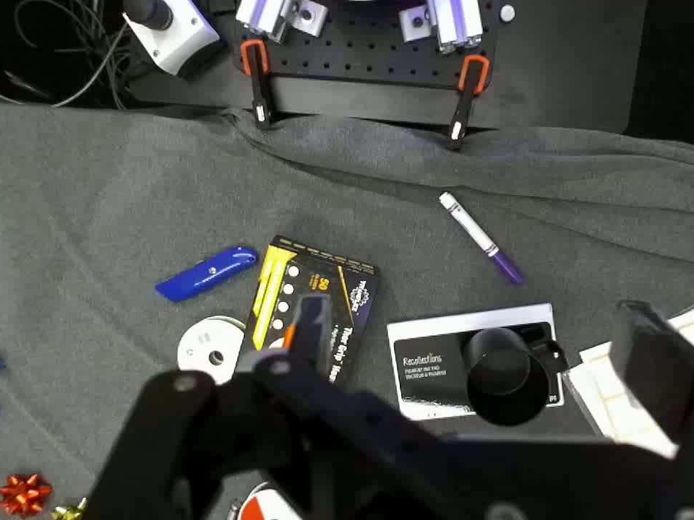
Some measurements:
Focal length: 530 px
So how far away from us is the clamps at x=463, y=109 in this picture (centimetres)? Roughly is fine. I'd estimate 60 centimetres.
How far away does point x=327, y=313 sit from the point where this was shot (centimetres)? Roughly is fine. Roughly 15 centimetres.
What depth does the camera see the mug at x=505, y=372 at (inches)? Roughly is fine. Looks like 23 inches.
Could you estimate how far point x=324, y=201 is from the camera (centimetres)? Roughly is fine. Somewhere near 66 centimetres.
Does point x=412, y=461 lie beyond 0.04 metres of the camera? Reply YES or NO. YES
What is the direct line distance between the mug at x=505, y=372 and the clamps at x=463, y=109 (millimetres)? Straight line: 304 millimetres.
